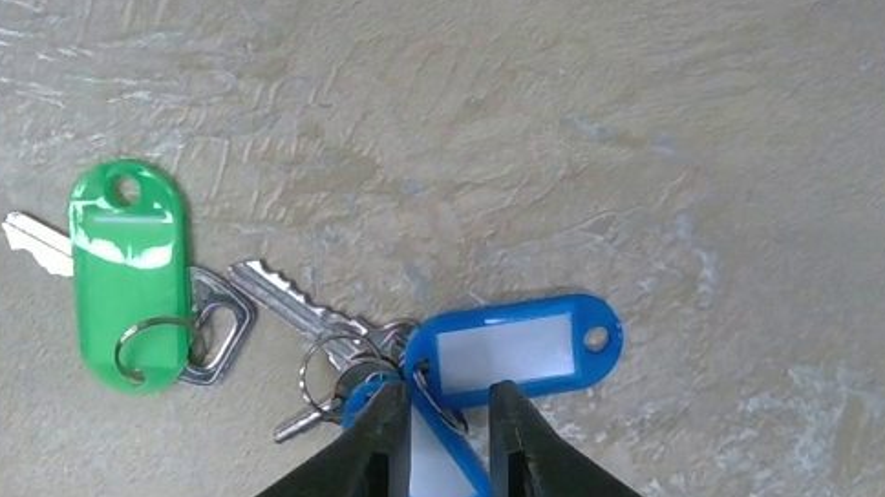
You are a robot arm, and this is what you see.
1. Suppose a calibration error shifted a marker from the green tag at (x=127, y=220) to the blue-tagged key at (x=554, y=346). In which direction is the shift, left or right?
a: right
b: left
a
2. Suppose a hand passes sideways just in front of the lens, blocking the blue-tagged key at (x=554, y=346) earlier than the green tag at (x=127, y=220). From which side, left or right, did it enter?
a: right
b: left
a
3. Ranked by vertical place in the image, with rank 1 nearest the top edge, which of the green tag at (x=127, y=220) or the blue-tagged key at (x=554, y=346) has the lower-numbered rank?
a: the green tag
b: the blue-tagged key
a
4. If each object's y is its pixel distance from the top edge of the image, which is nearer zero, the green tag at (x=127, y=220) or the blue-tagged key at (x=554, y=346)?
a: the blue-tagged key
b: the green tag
b
